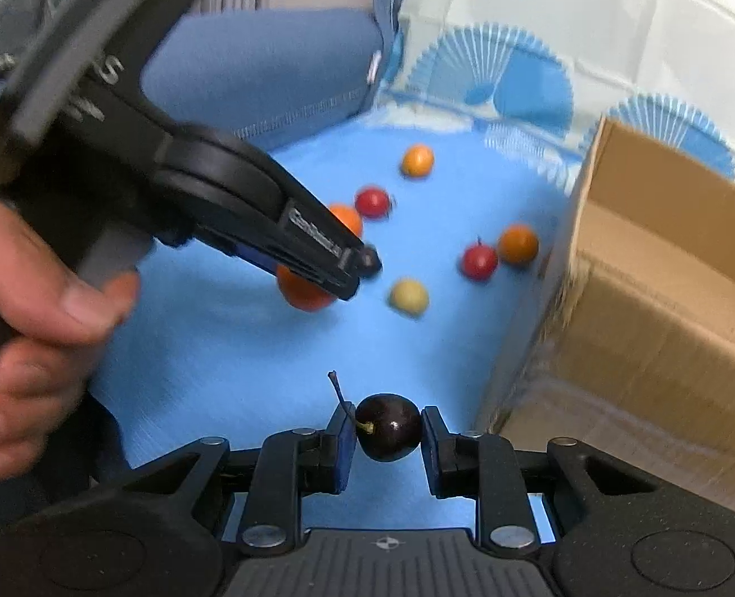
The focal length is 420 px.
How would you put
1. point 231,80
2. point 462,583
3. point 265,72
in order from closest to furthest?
point 462,583, point 231,80, point 265,72

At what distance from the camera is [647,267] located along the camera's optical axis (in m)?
0.343

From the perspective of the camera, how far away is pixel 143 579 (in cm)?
4.2

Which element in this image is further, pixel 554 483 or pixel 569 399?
pixel 569 399

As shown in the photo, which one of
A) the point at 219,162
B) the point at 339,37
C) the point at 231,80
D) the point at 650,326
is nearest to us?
the point at 219,162

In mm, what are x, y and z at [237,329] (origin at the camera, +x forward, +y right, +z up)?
(274, -88, -20)

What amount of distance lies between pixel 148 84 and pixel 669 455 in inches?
18.10

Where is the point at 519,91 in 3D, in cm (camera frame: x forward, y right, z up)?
(57.6, 23.5, 33.1)

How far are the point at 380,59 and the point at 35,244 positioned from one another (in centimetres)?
65.6

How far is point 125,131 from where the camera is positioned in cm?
9.0

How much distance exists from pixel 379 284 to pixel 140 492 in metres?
0.267

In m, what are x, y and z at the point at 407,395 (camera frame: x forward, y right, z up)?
(0.249, 0.024, -0.059)

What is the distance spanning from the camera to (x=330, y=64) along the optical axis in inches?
20.32

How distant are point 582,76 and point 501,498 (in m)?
0.666

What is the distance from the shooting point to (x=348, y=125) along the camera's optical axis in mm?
603

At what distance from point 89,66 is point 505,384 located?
207 millimetres

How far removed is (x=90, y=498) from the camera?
57mm

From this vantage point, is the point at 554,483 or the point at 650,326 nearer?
the point at 554,483

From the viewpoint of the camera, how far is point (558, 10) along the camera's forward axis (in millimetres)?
489

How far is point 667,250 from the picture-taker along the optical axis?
0.371m

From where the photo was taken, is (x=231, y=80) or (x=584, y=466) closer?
(x=584, y=466)

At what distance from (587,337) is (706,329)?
0.048 meters

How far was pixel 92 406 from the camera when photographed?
216mm
